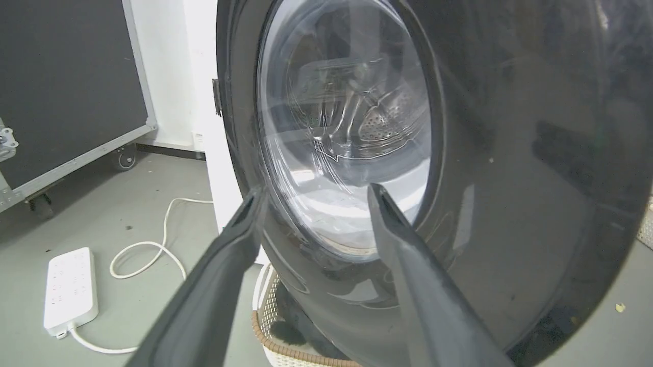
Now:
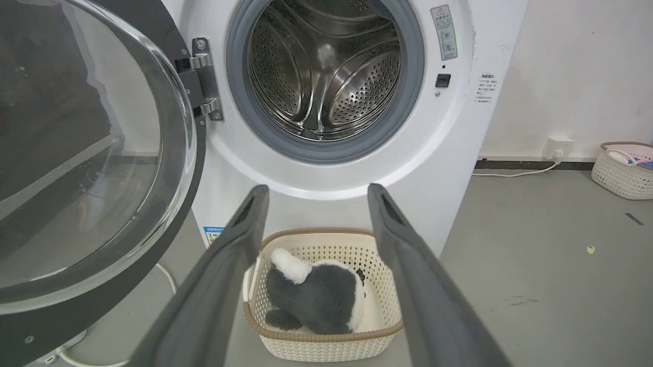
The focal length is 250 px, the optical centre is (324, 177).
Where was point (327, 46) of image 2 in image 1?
[364, 65]
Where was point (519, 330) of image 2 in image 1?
out of view
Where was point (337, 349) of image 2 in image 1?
out of view
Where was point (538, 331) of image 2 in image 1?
out of view
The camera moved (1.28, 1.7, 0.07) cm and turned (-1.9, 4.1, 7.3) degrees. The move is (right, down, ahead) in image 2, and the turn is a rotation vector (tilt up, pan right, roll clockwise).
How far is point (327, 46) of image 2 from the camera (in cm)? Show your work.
Same point in image 1: (364, 65)
Lens distortion: small
With the camera's turn undone = (364, 65) rotated by (1.9, -4.1, -7.3) degrees = (331, 53)
Disparity in y = 53 - 46 = 7 px, too small to triangulate
Estimated depth ≈ 73.9 cm
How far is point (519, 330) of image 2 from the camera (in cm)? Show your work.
Same point in image 1: out of view, so can't triangulate
Estimated depth ≈ 52.9 cm
